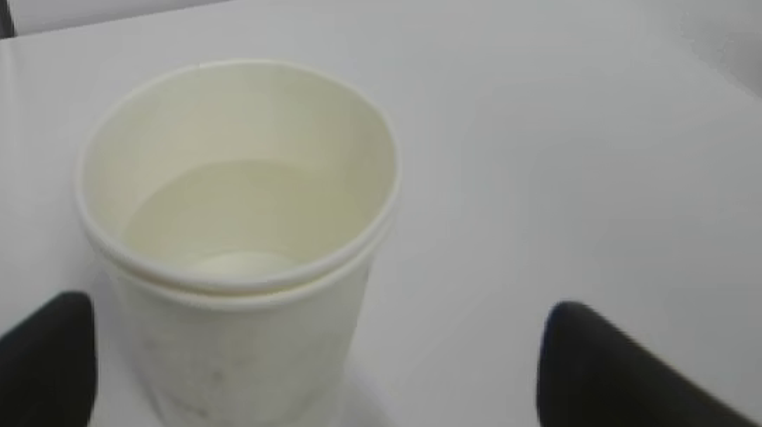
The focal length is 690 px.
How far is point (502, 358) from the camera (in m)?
0.207
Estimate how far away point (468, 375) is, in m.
0.202
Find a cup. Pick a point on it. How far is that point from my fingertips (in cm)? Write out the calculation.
Where the fingertips would meet: at (325, 328), depth ≈ 12.0 cm
Cup: at (238, 183), depth ≈ 19.7 cm
Ahead = object depth - fingertip depth = 19.7 - 12.0 = 7.7 cm
Right of the fingertips ≈ -2.3 cm
Down from the fingertips ≈ -2.1 cm
Distance = sqrt(ahead^2 + right^2 + down^2) = sqrt(7.7^2 + (-2.3)^2 + (-2.1)^2) = 8.3 cm
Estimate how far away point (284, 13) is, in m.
0.381
